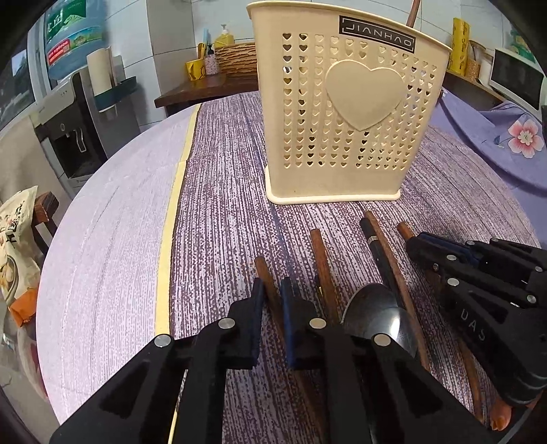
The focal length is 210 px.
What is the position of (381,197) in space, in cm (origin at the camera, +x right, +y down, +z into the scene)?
(10.0, -2.9, 17.5)

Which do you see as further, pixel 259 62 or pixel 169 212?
pixel 169 212

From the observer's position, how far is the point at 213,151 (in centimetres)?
24.3

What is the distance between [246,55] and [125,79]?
0.492m

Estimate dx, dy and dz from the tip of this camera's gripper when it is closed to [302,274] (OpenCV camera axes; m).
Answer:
(0.019, -0.005, 0.005)

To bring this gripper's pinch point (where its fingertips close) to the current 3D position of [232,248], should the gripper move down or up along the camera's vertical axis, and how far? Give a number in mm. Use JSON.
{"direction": "up", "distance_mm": 21}

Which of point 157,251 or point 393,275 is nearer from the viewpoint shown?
point 393,275

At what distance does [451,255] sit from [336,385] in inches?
4.28

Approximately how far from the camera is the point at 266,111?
4.62 inches

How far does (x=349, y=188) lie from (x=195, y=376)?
170 millimetres

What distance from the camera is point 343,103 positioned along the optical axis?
0.109 meters

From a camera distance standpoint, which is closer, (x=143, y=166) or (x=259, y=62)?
(x=259, y=62)

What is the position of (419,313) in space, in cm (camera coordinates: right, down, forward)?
(10.0, 5.7, 10.9)

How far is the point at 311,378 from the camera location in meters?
0.092

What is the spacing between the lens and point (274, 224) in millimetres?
163

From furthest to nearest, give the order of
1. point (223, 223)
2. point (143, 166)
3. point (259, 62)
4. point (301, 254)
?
point (143, 166) → point (223, 223) → point (301, 254) → point (259, 62)

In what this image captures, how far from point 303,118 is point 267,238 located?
88mm

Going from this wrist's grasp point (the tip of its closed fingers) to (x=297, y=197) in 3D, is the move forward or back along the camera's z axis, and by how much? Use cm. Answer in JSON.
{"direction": "forward", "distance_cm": 4.5}

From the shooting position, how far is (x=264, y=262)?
0.140 meters

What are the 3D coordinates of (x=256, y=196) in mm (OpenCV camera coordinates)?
(-15, -29, 185)

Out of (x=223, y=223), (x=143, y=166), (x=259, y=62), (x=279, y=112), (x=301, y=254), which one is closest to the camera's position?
(x=259, y=62)

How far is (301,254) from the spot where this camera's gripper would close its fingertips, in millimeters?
30

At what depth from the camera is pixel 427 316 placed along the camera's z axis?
0.351ft

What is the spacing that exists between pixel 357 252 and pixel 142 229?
0.599 feet

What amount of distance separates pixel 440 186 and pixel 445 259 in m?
0.158

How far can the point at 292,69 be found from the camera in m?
0.093

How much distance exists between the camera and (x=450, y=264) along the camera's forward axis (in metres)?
0.088
